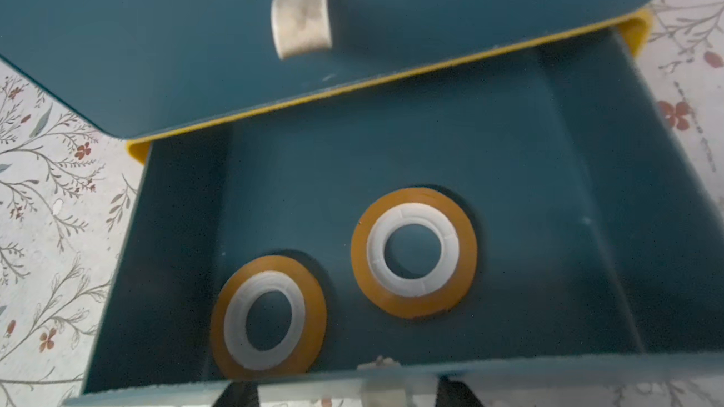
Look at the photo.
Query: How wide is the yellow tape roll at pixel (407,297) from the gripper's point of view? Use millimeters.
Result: 56
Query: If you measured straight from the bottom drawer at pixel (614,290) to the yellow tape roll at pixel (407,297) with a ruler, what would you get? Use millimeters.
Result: 79
